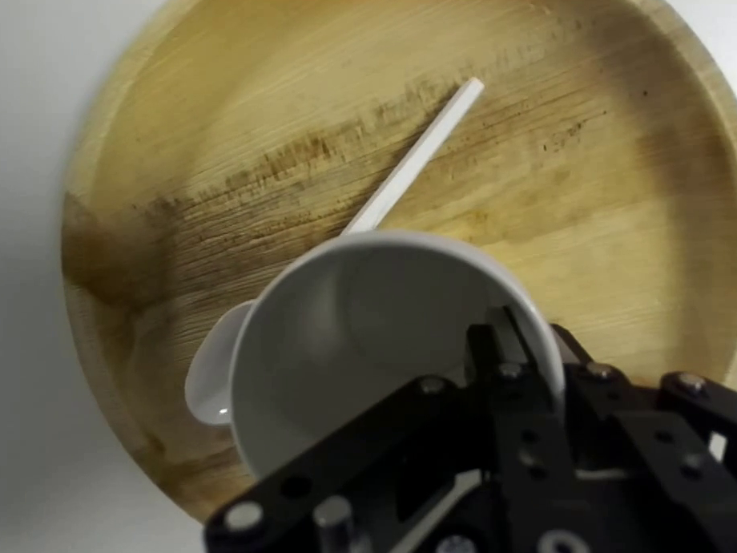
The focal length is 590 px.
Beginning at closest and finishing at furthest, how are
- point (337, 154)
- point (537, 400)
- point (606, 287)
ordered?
point (537, 400), point (606, 287), point (337, 154)

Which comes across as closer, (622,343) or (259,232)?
(622,343)

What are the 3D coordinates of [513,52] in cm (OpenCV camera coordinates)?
(5.1, -7.9, 20.3)

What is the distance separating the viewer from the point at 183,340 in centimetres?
24.9

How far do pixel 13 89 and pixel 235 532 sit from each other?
0.254 metres

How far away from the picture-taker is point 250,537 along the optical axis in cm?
8.4

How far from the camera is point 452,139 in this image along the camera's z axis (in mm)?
216

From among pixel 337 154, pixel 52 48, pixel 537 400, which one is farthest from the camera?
pixel 52 48

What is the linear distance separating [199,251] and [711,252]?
190 millimetres

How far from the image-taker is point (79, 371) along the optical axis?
295mm

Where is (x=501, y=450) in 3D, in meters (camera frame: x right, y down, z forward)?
(0.022, 0.029, 0.094)

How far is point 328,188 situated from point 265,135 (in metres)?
0.032

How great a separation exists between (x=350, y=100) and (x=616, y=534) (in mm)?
180

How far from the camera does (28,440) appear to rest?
30.8 centimetres

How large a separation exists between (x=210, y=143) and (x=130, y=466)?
0.558 ft

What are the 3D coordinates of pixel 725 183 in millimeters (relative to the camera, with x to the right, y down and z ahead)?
(114, -30, 179)

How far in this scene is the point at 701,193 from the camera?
0.607ft

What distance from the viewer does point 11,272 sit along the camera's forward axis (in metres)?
0.288

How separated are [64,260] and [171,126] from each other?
0.065 meters

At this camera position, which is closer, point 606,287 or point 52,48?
point 606,287

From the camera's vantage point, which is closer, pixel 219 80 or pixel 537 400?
pixel 537 400

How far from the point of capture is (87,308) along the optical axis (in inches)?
9.41

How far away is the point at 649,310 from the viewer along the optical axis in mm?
201
